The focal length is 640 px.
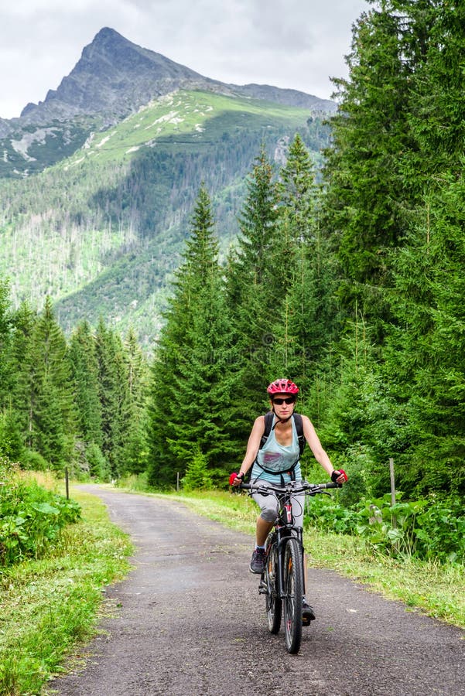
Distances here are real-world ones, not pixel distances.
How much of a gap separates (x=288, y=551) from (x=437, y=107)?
49.9 feet

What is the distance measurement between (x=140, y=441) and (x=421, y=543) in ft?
175

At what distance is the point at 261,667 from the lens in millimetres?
4875

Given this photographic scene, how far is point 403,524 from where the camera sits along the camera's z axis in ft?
32.8

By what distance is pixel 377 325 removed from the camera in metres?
21.6

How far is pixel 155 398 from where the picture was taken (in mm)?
46500

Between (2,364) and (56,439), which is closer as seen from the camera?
(2,364)

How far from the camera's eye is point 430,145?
14.4 metres

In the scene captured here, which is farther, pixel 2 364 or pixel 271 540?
pixel 2 364

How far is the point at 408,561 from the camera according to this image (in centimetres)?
936

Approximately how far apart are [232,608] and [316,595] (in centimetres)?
118

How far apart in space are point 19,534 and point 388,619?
6182mm

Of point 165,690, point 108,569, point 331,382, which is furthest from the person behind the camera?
point 331,382

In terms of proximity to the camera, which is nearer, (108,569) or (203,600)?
(203,600)

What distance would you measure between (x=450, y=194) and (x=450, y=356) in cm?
287

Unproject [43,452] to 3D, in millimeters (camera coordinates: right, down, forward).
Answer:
(-20353, 11303, 69500)

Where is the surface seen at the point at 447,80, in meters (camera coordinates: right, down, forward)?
(4.70, -5.84, 14.09)

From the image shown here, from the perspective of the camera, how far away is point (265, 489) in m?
5.77

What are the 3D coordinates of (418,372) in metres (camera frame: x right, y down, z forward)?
(3.54, 0.46, 12.24)

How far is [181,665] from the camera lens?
16.6ft

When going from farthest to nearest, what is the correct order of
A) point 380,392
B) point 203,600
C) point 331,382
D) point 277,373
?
point 277,373
point 331,382
point 380,392
point 203,600

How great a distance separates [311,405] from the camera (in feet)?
87.0

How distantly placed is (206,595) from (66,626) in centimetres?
247
